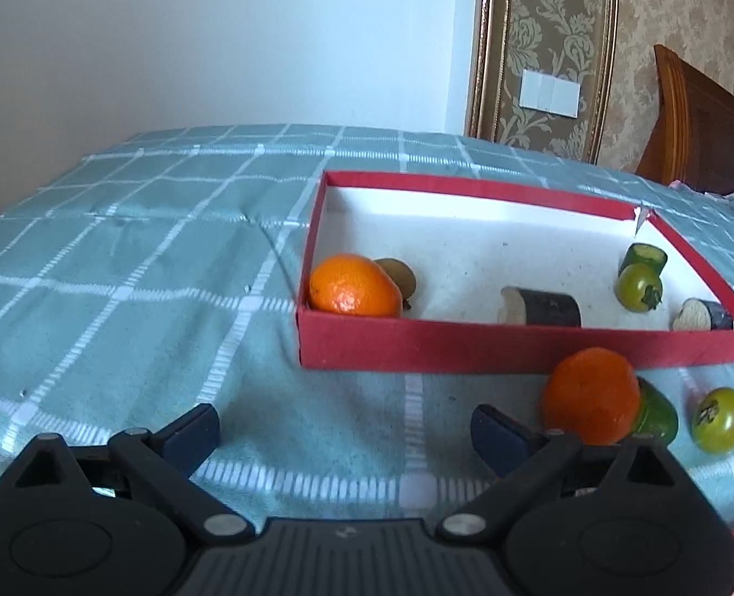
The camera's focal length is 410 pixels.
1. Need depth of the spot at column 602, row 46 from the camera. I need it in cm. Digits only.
73.1
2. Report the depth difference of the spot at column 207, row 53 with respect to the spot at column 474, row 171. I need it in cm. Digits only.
21.5
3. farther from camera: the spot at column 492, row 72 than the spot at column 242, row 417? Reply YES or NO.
YES
